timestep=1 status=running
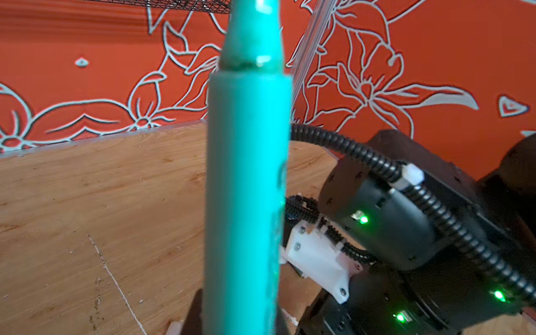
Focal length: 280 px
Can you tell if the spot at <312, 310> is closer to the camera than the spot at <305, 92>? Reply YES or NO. YES
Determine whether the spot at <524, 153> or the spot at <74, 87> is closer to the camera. spot at <524, 153>
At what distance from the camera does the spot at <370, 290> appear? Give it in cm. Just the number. 23.7
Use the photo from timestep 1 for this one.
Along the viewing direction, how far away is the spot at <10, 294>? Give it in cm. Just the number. 28.8
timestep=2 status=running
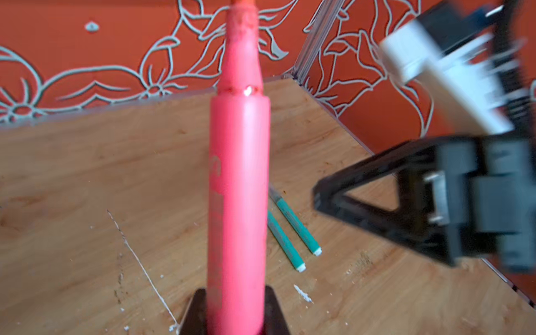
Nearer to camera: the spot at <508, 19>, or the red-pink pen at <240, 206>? red-pink pen at <240, 206>
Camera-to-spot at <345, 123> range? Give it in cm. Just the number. 82.4
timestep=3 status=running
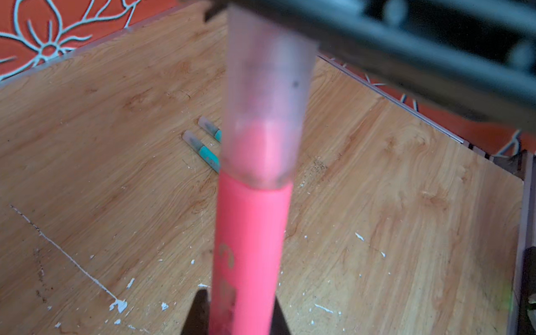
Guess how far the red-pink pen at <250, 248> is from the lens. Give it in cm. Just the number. 6.1
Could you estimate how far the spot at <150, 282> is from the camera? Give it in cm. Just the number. 30.1
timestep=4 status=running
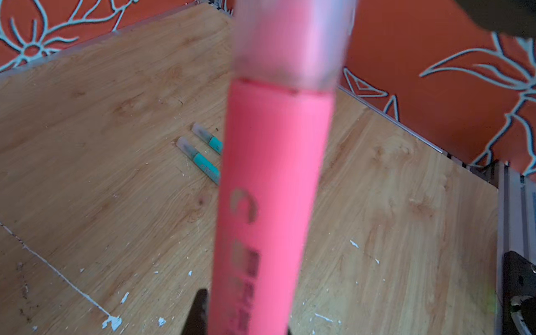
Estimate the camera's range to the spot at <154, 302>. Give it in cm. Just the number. 28.4
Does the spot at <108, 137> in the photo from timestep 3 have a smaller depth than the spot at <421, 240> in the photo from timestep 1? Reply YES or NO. NO
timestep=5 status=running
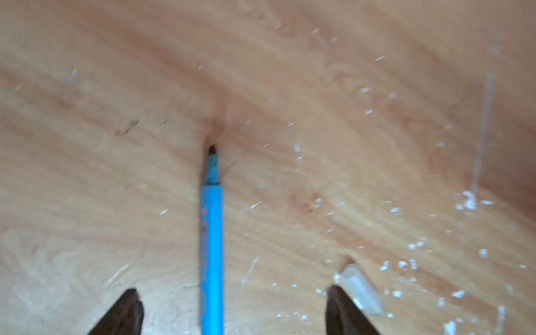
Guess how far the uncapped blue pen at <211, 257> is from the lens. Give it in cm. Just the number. 18.9
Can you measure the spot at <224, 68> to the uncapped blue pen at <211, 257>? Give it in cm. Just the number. 12.8
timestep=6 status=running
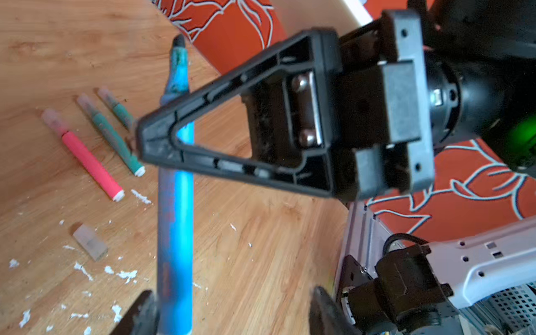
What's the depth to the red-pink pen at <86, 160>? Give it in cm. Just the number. 30.4
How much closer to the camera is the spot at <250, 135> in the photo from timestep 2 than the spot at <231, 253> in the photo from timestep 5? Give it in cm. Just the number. 14.4
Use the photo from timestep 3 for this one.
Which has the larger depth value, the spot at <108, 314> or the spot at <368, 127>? spot at <368, 127>
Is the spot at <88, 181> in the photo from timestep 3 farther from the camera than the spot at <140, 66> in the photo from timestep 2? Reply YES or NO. NO
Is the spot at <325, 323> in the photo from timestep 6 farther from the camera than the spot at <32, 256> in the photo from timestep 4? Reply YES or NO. NO
